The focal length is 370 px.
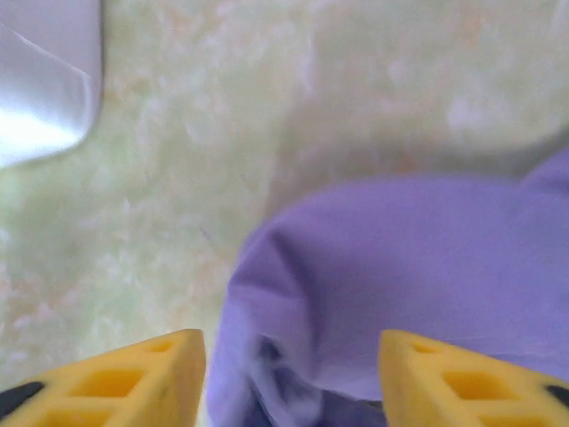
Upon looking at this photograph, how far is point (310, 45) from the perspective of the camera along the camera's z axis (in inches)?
9.34

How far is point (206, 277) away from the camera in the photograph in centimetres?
23.9

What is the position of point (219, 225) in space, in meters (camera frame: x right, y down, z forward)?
(-0.043, 0.008, 0.240)

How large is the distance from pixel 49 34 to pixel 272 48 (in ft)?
0.48

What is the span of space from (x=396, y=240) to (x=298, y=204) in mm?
56

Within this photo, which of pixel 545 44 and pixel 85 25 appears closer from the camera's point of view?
pixel 545 44

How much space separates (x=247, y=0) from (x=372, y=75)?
0.11 m

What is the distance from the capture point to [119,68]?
27.8cm

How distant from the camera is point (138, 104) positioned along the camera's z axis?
0.27 metres

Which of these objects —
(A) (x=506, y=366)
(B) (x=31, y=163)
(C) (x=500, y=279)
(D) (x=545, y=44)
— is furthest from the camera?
(B) (x=31, y=163)

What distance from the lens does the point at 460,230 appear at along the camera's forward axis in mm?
179

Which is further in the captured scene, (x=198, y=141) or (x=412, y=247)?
(x=198, y=141)

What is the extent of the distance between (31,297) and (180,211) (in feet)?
0.46

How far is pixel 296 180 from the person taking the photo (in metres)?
0.23

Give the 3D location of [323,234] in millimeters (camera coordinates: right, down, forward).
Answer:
(21, 11, 197)

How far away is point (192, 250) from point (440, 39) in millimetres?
202

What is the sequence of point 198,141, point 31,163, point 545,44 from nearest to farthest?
1. point 545,44
2. point 198,141
3. point 31,163

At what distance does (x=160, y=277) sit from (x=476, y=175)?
0.21 m

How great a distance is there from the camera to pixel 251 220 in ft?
0.77

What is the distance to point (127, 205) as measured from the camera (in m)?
0.26

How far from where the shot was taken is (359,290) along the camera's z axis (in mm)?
192

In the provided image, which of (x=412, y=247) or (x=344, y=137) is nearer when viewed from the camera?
(x=412, y=247)

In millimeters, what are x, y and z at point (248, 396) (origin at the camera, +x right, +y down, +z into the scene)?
(-17, 88, 175)
